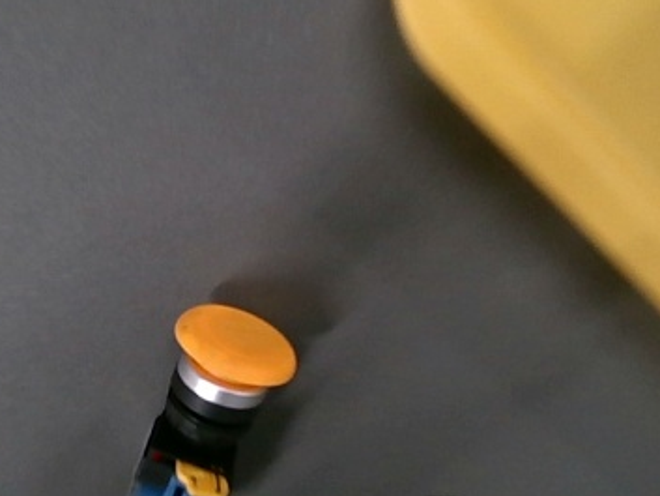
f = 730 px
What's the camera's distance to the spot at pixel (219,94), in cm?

approx. 21.2 centimeters

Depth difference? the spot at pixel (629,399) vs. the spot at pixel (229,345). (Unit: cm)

approx. 4.0 centimeters

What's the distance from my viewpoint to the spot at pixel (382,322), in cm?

approx. 23.7 centimeters

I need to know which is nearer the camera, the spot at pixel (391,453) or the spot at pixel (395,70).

the spot at pixel (395,70)

